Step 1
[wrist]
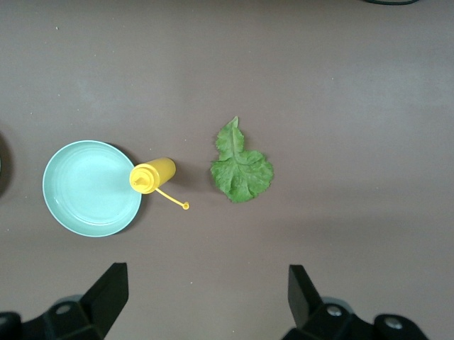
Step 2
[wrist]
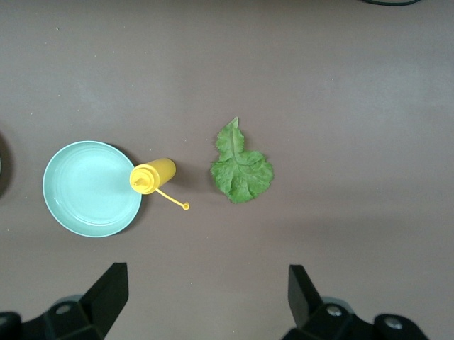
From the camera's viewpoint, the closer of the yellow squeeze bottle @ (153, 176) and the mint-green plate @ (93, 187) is the yellow squeeze bottle.
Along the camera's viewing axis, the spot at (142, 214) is 22.8 in out.
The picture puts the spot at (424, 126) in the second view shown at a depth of 21.7 in.
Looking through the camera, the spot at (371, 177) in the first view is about 22.3 in away.
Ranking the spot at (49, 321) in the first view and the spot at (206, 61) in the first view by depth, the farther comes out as the spot at (206, 61) in the first view.
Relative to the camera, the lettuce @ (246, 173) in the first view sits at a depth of 21.9 in.
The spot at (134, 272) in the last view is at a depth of 23.6 in.
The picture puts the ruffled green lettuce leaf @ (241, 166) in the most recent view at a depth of 21.8 in.
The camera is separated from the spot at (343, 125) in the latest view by 21.7 in.
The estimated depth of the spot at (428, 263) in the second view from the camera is 23.3 in.
